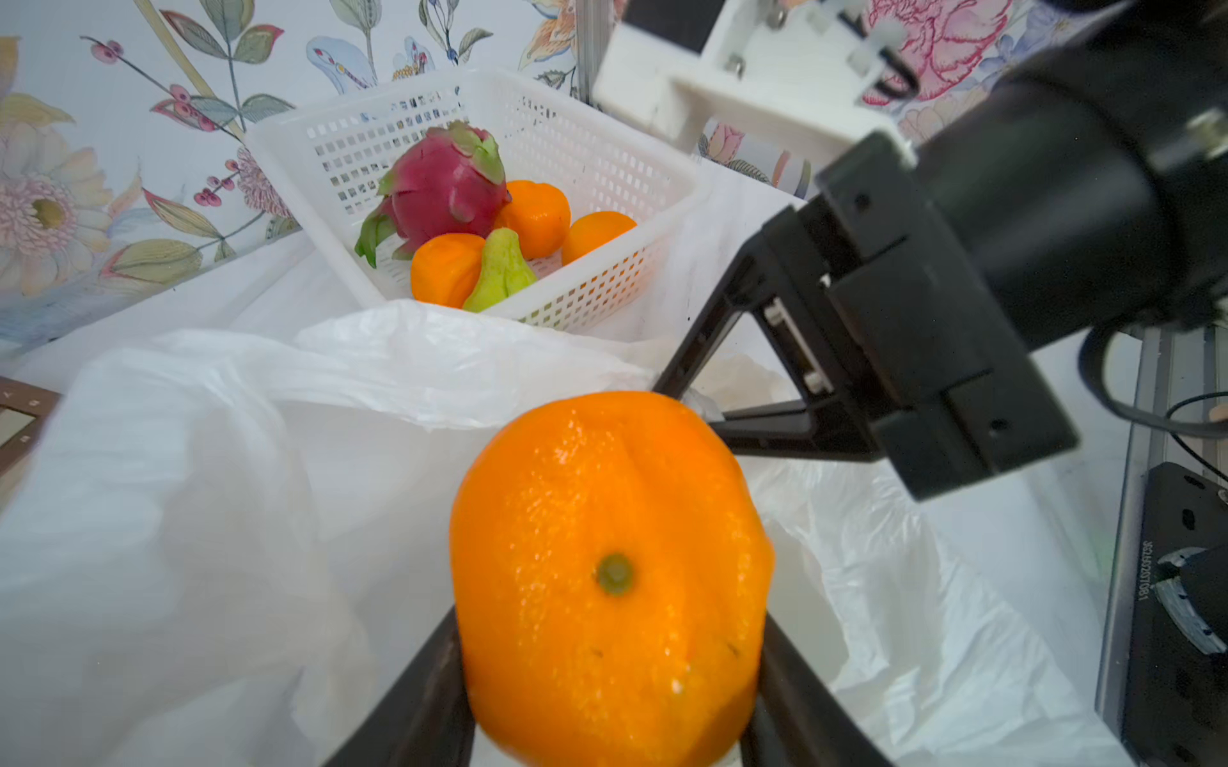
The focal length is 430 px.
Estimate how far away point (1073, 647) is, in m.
0.241
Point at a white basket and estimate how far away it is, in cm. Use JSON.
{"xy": [326, 150], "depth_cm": 42.4}
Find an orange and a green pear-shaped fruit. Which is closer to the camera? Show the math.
Orange: at (611, 550), depth ≈ 7.5 cm
Green pear-shaped fruit: at (505, 278), depth ≈ 31.3 cm
Comparison: 7.5 < 31.3
Closer to the camera: orange
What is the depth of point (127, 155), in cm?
38.8
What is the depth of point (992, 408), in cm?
8.2
